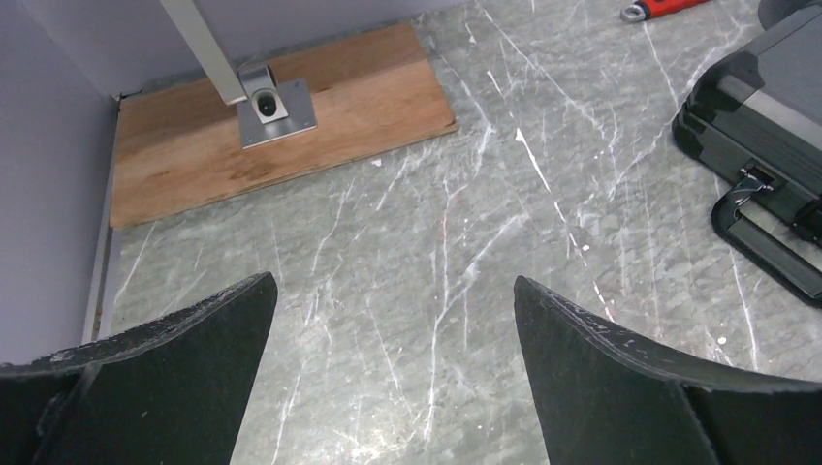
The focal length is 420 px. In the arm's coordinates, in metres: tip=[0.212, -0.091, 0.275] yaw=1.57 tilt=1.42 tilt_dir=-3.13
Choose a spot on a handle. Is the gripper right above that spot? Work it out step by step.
Handle: pixel (789, 268)
Where the gripper would land: (426, 403)
Error right in the image ≈ 0.338 m
Error up in the image ≈ 0.108 m
Image right, in the arm's axes = (cos(yaw), sin(yaw)) = (cos(1.57), sin(1.57)) = (0.001, 1.000)
Image up, in the arm's axes = (-sin(yaw), cos(yaw)) = (-1.000, 0.001)
Move = error right * image right + error up * image up = 0.338 * (0.001, 1.000) + 0.108 * (-1.000, 0.001) = (-0.108, 0.338) m
Target = tip + move = (0.212, -0.091) + (-0.108, 0.338) = (0.104, 0.247) m
Length of the move = sqrt((-0.108)^2 + 0.338^2) = 0.355 m
Lined up (within 0.02 m)? 0.355 >= 0.02, so no
